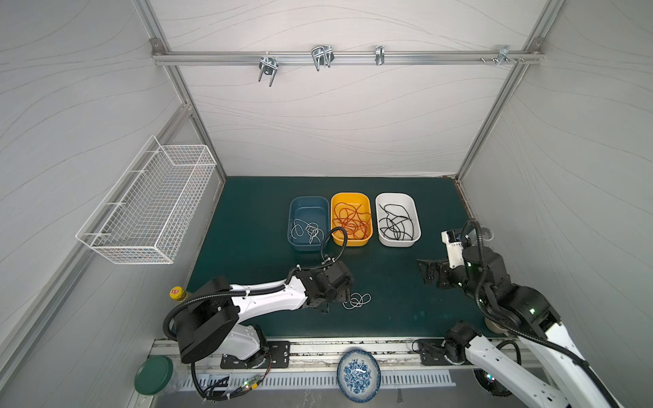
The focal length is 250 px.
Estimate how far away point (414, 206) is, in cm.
104.3
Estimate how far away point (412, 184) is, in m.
1.234
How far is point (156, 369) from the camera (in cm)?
63.3
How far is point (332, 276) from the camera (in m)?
0.652
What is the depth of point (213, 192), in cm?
119.1
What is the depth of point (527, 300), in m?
0.455
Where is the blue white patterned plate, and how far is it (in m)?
(358, 376), 0.710 m
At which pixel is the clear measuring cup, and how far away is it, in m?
(485, 230), 0.823 m
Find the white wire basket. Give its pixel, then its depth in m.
(144, 219), 0.686 m
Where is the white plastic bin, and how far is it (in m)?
(399, 225), 1.048 m
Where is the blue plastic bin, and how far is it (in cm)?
(309, 217), 108.2 cm
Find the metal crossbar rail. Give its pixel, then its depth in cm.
(158, 58), 78.6 cm
